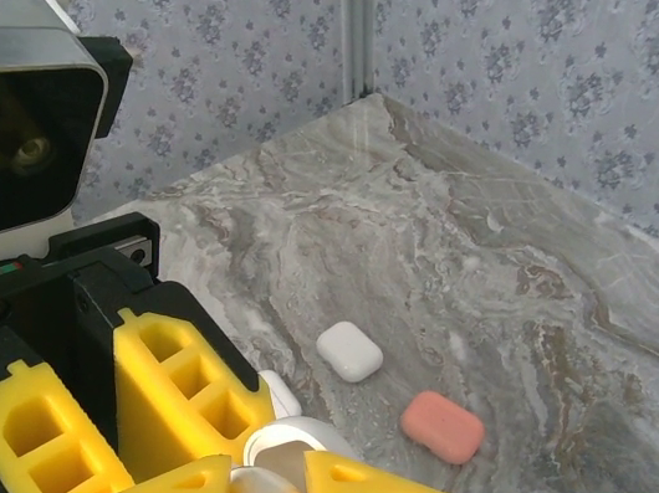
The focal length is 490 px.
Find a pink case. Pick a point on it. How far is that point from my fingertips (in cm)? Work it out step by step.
Where the fingertips would meet: pixel (268, 477), depth ≈ 9.3 cm
Pink case: pixel (439, 424), depth ≈ 38.1 cm
Forward = object depth − fingertip depth = 38.1 − 9.3 = 28.8 cm
Right of the fingertips ≈ 13.8 cm
Down from the fingertips ≈ 6.7 cm
Straight-line distance = √(forward² + right² + down²) = √(28.8² + 13.8² + 6.7²) = 32.6 cm
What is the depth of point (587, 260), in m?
0.492
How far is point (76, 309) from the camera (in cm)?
12.8
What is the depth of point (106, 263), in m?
0.130
